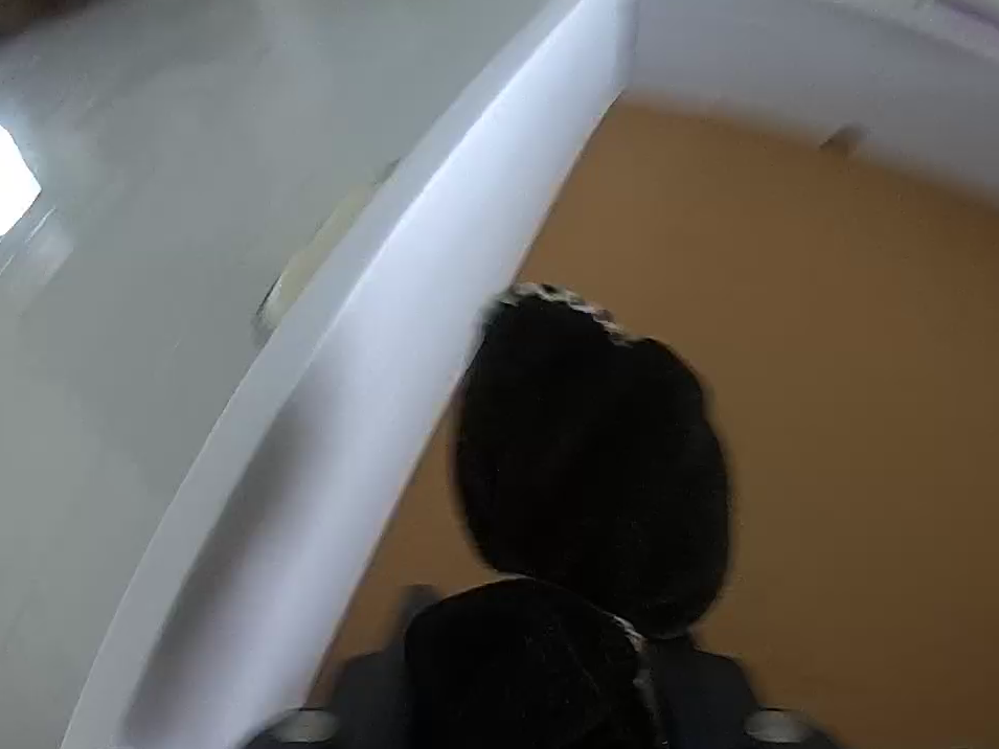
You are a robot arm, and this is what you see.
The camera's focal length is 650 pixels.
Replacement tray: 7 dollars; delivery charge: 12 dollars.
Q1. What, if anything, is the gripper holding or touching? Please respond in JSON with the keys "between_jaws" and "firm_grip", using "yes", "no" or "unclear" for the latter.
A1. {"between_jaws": "a dark, rounded shape with some pale edging", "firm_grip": "unclear"}

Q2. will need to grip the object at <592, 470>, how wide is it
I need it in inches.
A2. 1.9 inches

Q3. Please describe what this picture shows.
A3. The picture is a slightly blurred close view of dark, rounded shapes with some pale edging near the jaws of a gripper, over a white-walled container with a brown base that rests on a pale grey surface.

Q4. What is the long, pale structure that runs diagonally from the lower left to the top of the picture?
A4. It is a white side wall of a container.

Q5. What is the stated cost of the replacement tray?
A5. The replacement tray costs 7 dollars.

